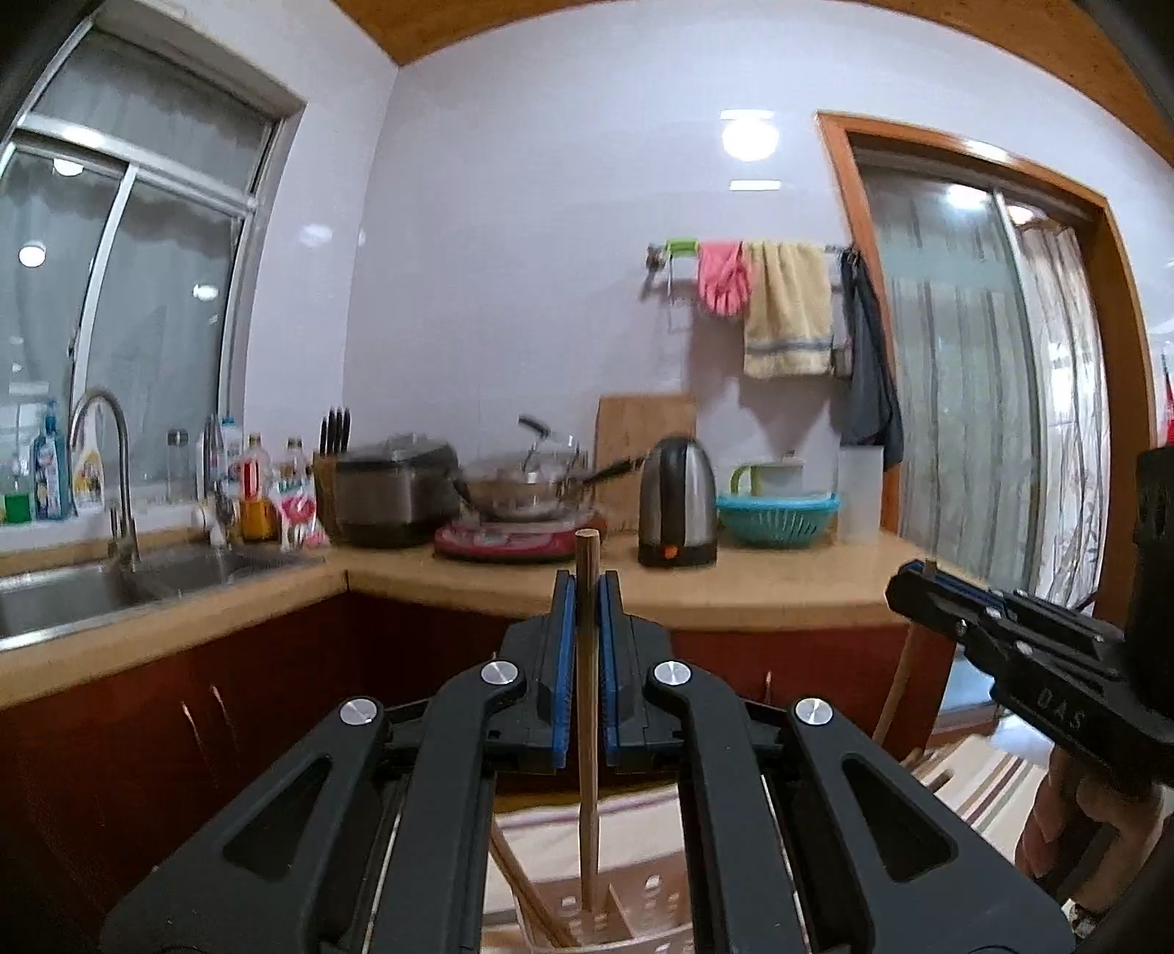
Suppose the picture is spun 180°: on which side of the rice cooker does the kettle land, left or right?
left
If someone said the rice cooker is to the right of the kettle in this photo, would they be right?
no
